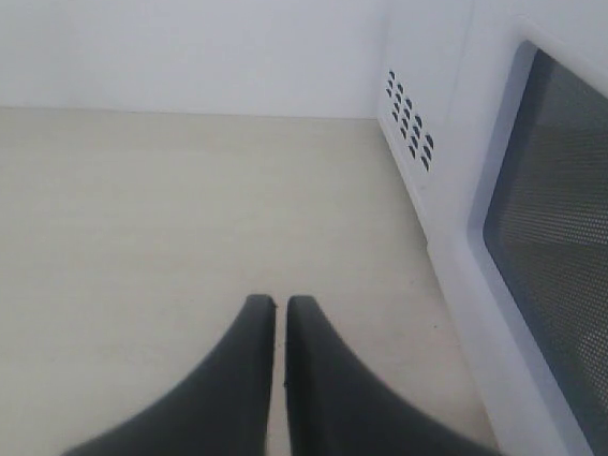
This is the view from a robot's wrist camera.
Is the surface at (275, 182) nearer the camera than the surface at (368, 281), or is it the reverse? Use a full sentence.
For the surface at (275, 182) versus the surface at (368, 281), closer to the camera is the surface at (368, 281).
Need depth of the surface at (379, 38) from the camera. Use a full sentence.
The surface at (379, 38) lies at roughly 0.598 m from the camera.
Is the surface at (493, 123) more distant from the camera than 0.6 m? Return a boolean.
False
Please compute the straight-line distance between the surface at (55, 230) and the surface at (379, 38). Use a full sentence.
The vector from the surface at (55, 230) to the surface at (379, 38) has a length of 0.398 m.
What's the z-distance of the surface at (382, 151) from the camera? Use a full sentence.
The depth at the surface at (382, 151) is 0.594 m.
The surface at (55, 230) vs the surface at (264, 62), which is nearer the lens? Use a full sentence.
Comparing how far the surface at (55, 230) and the surface at (264, 62) are from the camera, the nearer is the surface at (55, 230).
